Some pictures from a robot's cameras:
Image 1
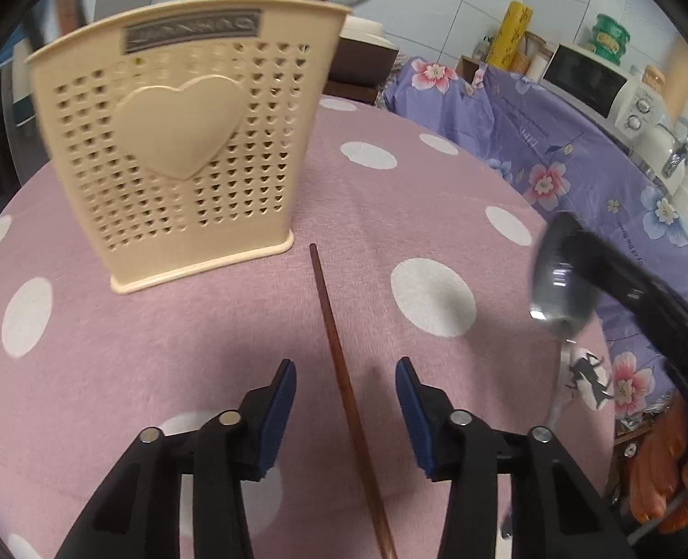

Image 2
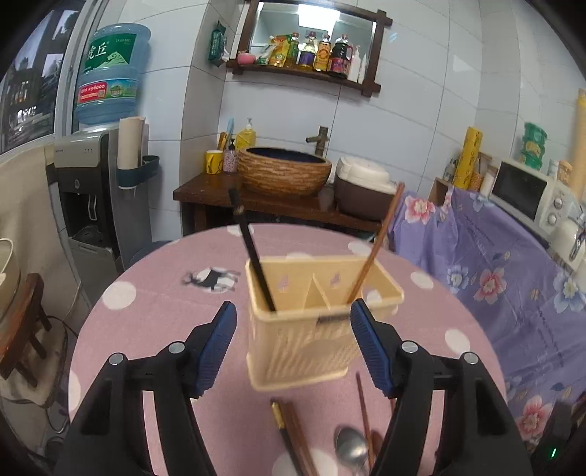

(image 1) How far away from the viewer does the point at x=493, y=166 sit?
roughly 0.805 meters
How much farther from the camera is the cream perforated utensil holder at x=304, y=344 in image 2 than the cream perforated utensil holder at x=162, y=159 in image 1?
0.093 meters
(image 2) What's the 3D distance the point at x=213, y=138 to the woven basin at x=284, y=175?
roughly 0.551 meters
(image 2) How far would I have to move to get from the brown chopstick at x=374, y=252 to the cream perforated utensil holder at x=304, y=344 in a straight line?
roughly 0.126 meters
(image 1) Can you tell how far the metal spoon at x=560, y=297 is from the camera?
roughly 0.096 meters
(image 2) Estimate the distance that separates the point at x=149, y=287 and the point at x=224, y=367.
roughly 0.205 meters
